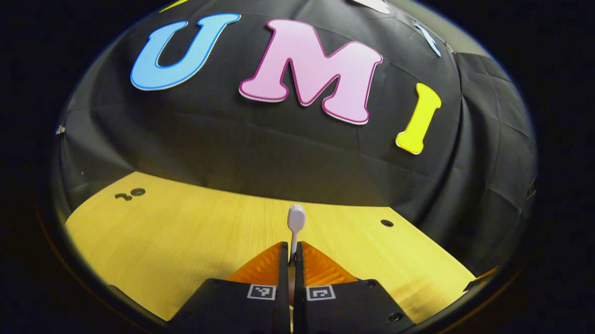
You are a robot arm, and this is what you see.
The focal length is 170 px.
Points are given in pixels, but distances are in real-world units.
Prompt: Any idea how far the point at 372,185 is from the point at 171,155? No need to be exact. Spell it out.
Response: Sixty-six centimetres

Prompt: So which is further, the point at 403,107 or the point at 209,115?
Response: The point at 403,107

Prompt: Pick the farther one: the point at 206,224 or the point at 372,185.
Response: The point at 372,185

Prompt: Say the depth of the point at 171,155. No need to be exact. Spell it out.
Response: Thirty-seven centimetres

